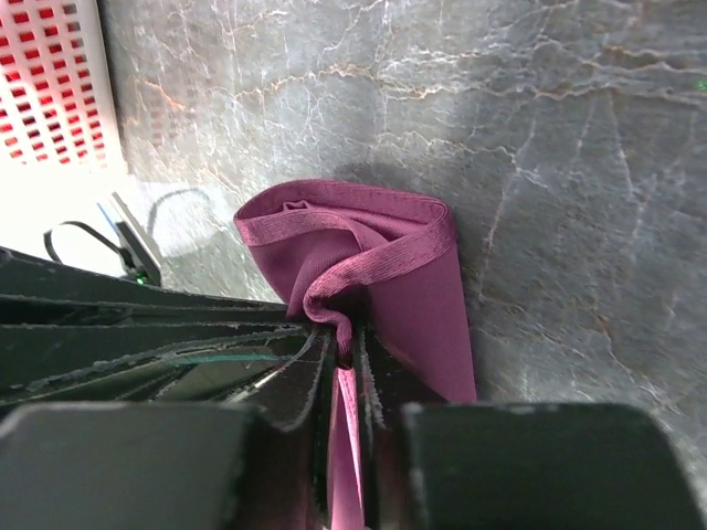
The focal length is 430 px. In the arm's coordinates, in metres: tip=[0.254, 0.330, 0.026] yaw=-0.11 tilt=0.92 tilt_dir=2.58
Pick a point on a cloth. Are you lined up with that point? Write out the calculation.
Cloth: pixel (339, 247)
Spot straight below the gripper: (379, 308)
Gap right in the picture ≈ 0.003 m
Gap up in the picture ≈ 0.034 m
Picture right, in the arm's axes = (cos(yaw), sin(yaw)) = (cos(-0.11), sin(-0.11)) = (0.994, -0.110)
Picture up, in the arm's axes = (-sin(yaw), cos(yaw)) = (0.110, 0.994)
Move = gap right × picture right + gap up × picture up = 0.003 × (0.994, -0.110) + 0.034 × (0.110, 0.994) = (0.007, 0.033) m
Goal = tip + move = (0.254, 0.330) + (0.007, 0.033) = (0.261, 0.363) m
Length of the move = √(0.007² + 0.033²) = 0.034 m
Lined up (within 0.02 m)? 0.034 ≥ 0.02, so no
